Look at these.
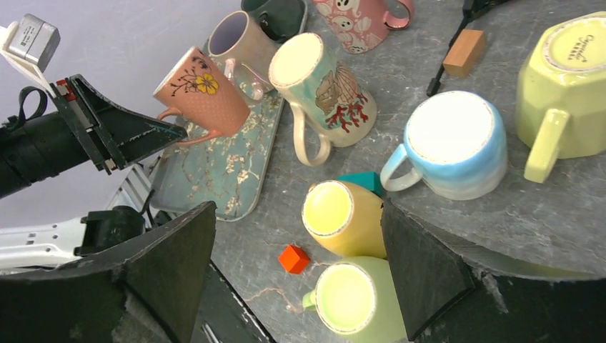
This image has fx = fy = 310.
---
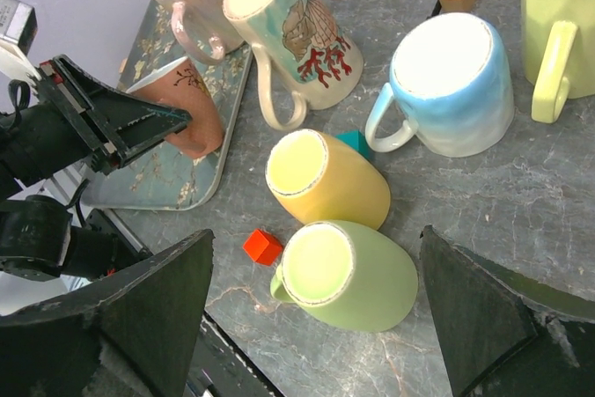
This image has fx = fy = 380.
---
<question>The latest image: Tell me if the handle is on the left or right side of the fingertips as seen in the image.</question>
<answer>Right</answer>
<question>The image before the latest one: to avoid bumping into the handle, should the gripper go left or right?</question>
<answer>Left</answer>
